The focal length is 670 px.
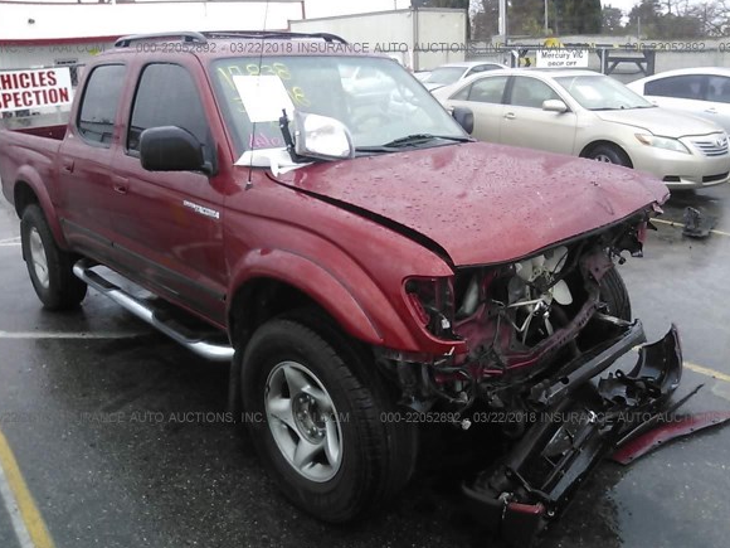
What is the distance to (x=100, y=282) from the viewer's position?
15.5ft

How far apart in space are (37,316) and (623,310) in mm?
4449

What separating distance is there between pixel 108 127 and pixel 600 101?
7140 millimetres

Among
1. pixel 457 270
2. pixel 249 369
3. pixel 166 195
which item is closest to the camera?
pixel 457 270

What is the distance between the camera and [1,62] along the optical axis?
3069cm

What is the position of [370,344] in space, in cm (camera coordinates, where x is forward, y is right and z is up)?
(250, 2, -26)

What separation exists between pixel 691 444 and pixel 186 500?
252 centimetres

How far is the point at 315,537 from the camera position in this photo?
2.87m

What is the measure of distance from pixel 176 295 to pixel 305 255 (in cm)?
142

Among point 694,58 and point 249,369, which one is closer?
point 249,369

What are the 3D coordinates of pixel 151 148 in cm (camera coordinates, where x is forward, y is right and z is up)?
(306, -97, 57)

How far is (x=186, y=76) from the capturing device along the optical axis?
143 inches

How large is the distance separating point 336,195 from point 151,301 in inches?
86.3

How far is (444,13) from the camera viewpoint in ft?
80.1

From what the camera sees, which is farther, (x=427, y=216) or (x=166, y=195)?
(x=166, y=195)

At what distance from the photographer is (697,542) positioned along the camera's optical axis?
2.78 meters

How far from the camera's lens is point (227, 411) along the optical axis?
155 inches

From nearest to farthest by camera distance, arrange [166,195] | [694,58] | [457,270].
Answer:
1. [457,270]
2. [166,195]
3. [694,58]

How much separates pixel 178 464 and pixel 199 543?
0.62 metres

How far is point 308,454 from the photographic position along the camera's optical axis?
9.73ft

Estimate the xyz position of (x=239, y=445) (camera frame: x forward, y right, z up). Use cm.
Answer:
(357, -66, -90)

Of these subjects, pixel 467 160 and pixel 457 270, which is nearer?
pixel 457 270

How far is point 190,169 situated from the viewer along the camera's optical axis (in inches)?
126
